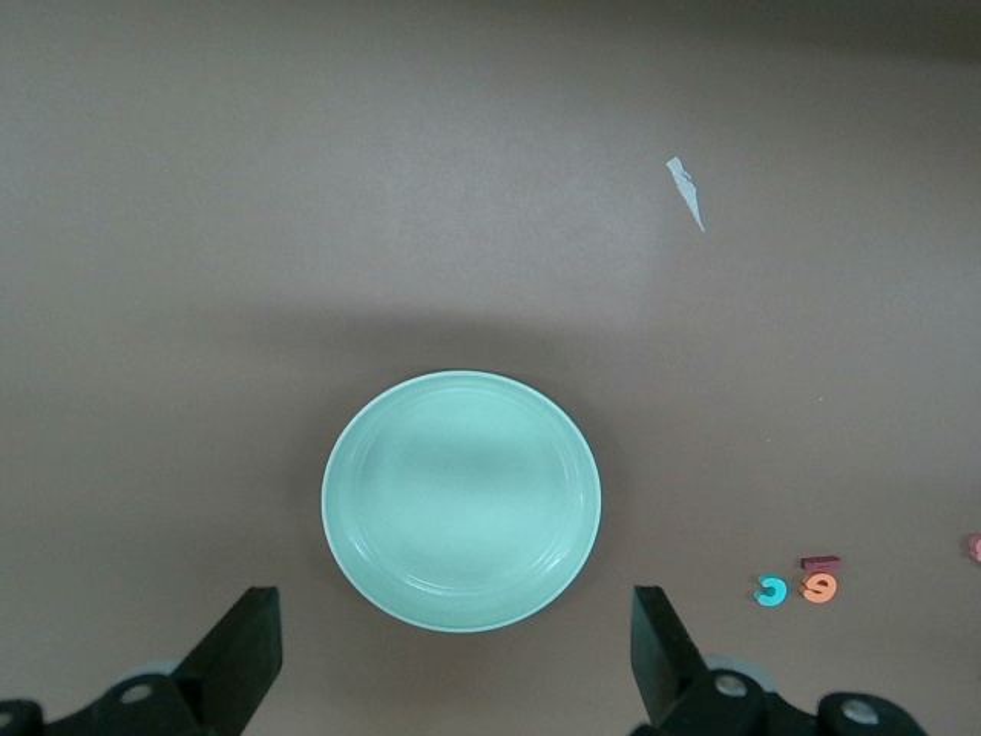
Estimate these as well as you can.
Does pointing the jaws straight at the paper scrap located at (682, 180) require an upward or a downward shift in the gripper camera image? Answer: up
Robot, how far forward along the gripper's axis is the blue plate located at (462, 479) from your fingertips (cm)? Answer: ~27.4 cm
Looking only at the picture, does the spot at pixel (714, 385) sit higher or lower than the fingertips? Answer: higher
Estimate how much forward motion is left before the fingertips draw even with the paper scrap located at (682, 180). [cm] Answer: ~26.3 cm
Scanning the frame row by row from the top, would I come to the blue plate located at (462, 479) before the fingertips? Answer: yes
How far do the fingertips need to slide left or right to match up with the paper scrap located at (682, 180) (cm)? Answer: 14.0 cm to the right
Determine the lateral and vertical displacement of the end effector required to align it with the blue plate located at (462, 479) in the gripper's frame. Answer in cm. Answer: 1.5 cm to the left, 3.9 cm down
